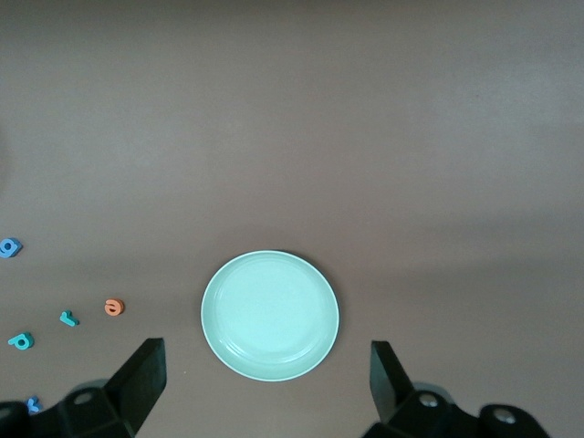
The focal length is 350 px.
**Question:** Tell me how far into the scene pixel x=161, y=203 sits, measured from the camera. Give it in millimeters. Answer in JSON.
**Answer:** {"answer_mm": 514}

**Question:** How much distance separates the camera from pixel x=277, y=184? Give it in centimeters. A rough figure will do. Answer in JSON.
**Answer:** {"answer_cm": 50}

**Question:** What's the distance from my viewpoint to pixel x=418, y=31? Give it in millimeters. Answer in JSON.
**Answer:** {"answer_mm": 461}

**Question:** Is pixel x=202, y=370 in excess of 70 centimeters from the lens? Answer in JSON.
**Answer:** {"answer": false}

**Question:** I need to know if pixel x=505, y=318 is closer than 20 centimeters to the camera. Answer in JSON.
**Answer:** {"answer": false}

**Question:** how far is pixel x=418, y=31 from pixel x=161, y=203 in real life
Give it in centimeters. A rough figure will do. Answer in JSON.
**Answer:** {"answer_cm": 42}

